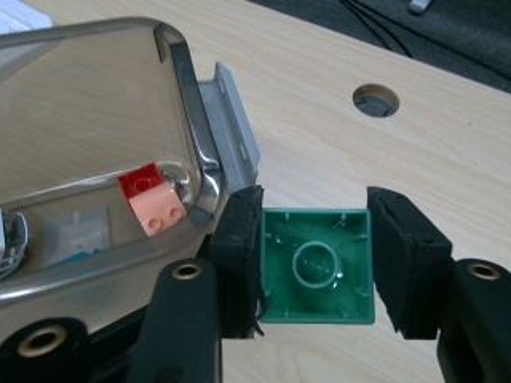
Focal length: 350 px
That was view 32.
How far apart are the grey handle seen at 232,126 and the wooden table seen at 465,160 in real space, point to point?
about 24.1 cm
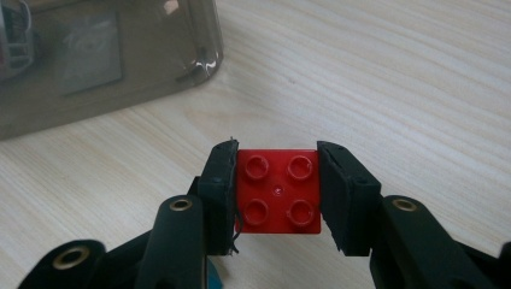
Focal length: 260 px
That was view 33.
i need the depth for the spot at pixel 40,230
about 16.3 cm
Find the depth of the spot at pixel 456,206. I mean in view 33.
about 14.5 cm
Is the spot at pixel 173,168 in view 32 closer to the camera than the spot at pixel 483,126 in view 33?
no
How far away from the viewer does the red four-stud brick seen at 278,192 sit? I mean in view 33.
about 9.6 cm
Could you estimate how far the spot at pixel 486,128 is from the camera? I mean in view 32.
about 33.4 cm
